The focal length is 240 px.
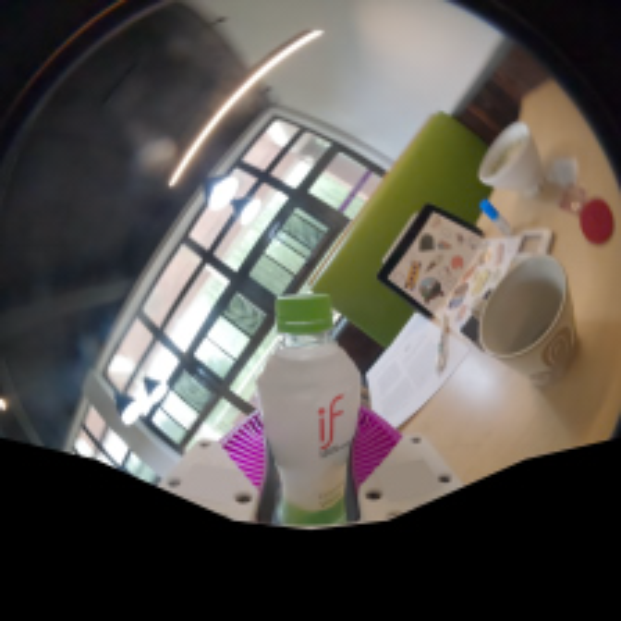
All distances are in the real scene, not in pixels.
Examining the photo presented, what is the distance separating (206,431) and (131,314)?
2.084 m

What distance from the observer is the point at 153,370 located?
9.930 feet

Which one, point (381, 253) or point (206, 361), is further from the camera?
point (206, 361)

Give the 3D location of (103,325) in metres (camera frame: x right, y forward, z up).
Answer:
(-3.062, 2.570, -0.240)

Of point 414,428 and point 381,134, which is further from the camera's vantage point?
point 381,134

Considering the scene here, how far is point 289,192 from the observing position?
2963 millimetres

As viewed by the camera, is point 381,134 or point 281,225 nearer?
point 381,134

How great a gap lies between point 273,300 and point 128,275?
2.080m

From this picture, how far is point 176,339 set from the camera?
309.4 centimetres

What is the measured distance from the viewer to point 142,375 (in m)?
2.978

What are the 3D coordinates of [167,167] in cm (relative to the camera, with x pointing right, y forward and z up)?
(-162.9, 203.2, 161.3)

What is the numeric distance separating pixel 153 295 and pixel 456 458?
12.594 feet

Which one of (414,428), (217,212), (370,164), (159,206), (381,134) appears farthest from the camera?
(217,212)

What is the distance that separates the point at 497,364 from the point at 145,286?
3.770m

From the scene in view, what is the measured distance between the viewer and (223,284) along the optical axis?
3112 millimetres

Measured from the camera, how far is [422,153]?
93.6 cm

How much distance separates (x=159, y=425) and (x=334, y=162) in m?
4.740

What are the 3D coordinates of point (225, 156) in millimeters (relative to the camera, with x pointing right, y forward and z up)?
(-1187, 2744, 2137)

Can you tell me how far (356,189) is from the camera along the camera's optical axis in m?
2.905

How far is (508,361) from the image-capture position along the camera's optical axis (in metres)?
0.152

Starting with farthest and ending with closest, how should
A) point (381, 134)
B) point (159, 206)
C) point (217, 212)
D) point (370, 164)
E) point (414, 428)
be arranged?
point (217, 212) → point (370, 164) → point (159, 206) → point (381, 134) → point (414, 428)

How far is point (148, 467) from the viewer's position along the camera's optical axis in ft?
7.958

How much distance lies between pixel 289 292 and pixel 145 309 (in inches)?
88.94
